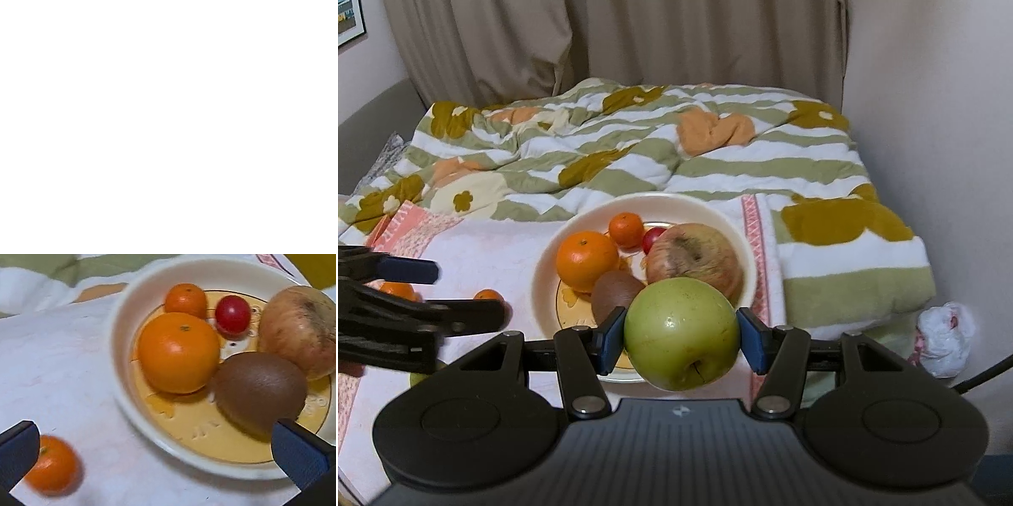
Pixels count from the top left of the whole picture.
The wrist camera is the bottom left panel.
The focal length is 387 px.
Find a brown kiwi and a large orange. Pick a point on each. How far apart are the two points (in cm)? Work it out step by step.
Brown kiwi: at (261, 391), depth ≈ 23.7 cm
Large orange: at (178, 352), depth ≈ 25.0 cm
Difference in the image plane ≈ 5.7 cm
Depth difference = 25.0 − 23.7 = 1.3 cm
Distance = √(difference in the image plane² + depth difference²) = √(5.7² + 1.3²) = 5.8 cm
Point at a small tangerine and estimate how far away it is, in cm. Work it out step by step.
Location: (186, 300)
Opposite edges: (165, 295), (207, 303)
Span in the image = √((207 − 165)² + (303 − 295)²) = 43 px
True span ≈ 3.3 cm
Depth = focal length × true span ÷ span in the image = 387 × 3.3 ÷ 43 = 29.7 cm
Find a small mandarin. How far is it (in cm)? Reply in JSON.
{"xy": [54, 465], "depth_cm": 21.1}
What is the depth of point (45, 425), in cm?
25.5
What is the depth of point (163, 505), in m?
0.228
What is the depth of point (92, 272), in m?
0.635
